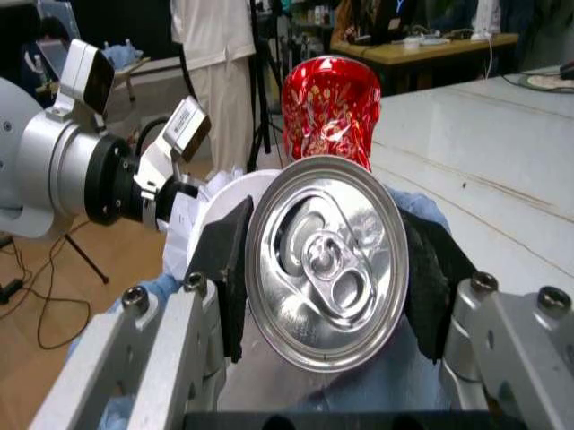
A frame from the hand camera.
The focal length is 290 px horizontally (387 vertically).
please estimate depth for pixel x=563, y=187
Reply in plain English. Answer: 0.37 meters.
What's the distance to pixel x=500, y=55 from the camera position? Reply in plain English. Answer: 1.61 meters, roughly.
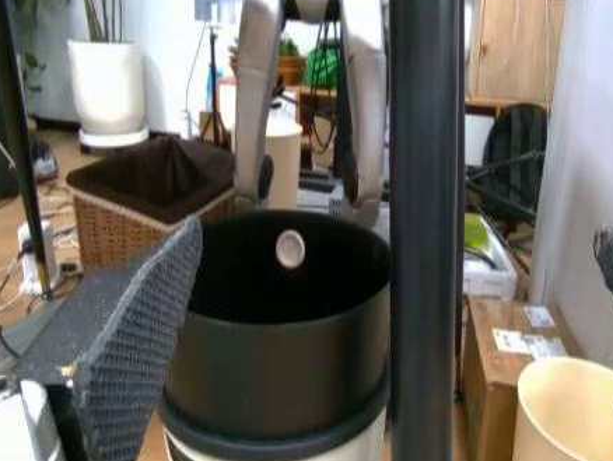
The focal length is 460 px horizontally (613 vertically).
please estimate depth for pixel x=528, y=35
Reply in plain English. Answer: 1.93 meters.
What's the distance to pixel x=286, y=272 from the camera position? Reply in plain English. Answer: 0.52 meters, roughly.
